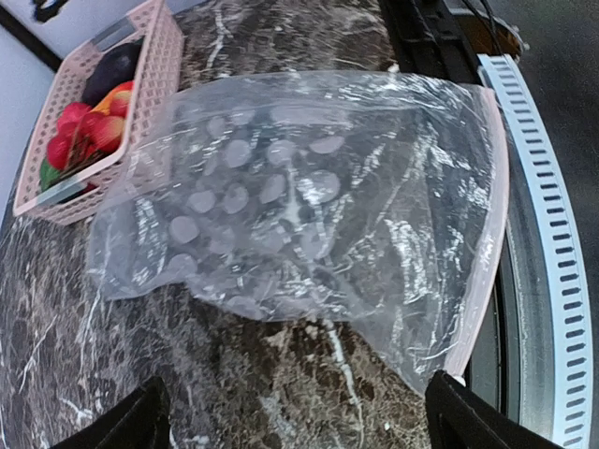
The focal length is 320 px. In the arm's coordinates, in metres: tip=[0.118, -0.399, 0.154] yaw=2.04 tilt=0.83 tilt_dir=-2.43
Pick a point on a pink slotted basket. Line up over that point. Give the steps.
Pink slotted basket: pixel (161, 56)
Where the gripper would land: (348, 366)
Offset right in the picture: about -0.183 m
Offset up in the picture: about 0.329 m
Picture right, in the arm's axes = (cos(yaw), sin(yaw)) = (cos(2.04), sin(2.04)) = (-0.452, 0.892)
Picture up, in the arm's axes = (-sin(yaw), cos(yaw)) = (-0.892, -0.452)
Move = offset right * picture right + offset up * picture up = -0.183 * (-0.452, 0.892) + 0.329 * (-0.892, -0.452) = (-0.211, -0.312) m
Target = tip + move = (0.118, -0.399) + (-0.211, -0.312) = (-0.093, -0.711) m
Length of the move = sqrt((-0.211)^2 + (-0.312)^2) = 0.377 m
Already lined up (within 0.02 m)? 0.377 >= 0.02, so no
